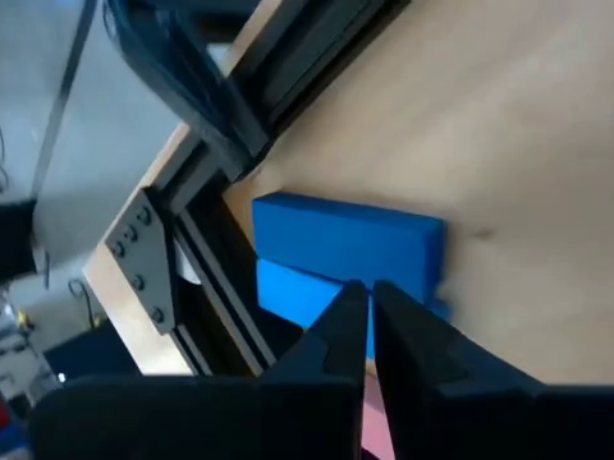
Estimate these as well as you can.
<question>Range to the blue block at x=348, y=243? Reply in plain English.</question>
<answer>Along the camera's viewing axis, the blue block at x=348, y=243 is 137 millimeters out.</answer>
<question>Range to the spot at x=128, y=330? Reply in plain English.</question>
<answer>Seen from the camera, the spot at x=128, y=330 lies at a depth of 307 millimeters.</answer>
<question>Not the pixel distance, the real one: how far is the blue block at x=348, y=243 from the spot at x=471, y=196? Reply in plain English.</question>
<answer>The blue block at x=348, y=243 and the spot at x=471, y=196 are 41 millimeters apart.</answer>
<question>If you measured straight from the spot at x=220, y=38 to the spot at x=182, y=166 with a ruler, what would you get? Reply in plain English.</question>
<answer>The spot at x=220, y=38 and the spot at x=182, y=166 sit about 50 millimeters from each other.</answer>
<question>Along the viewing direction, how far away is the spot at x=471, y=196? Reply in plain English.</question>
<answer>The camera is separated from the spot at x=471, y=196 by 119 millimeters.</answer>
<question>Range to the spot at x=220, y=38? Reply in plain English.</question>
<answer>By my estimate, the spot at x=220, y=38 is 143 millimeters from the camera.</answer>
